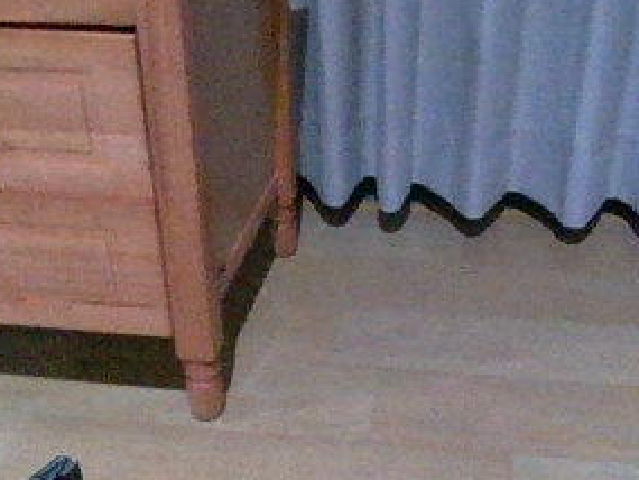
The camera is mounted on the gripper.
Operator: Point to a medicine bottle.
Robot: I don't see any medicine bottle in this image.
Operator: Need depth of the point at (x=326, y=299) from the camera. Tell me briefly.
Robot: The depth of the point at (x=326, y=299) is 115.7 centimetres.
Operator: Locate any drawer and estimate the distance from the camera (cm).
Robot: (x=14, y=106), 78.6 centimetres
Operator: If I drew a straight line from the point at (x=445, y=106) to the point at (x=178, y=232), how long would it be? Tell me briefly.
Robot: The distance from the point at (x=445, y=106) to the point at (x=178, y=232) is 49.2 centimetres.
